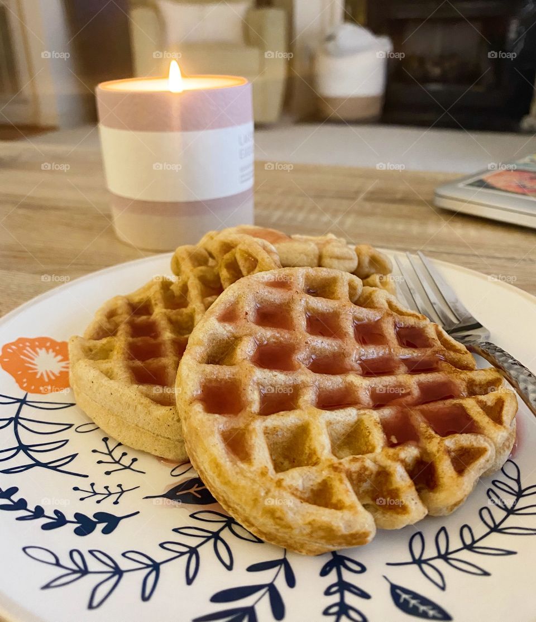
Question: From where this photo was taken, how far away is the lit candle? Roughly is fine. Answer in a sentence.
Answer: In this image, the depth of the lit candle is roughly 16 inches.

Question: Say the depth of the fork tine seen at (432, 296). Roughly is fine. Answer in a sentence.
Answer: The camera sees the fork tine seen at (432, 296) at a depth of 15 inches.

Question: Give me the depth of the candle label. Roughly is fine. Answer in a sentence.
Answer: The camera is separated from the candle label by 16 inches.

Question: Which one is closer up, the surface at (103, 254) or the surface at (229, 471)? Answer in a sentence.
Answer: Comparing the surface at (103, 254) with the surface at (229, 471), the nearer to the camera is the surface at (229, 471).

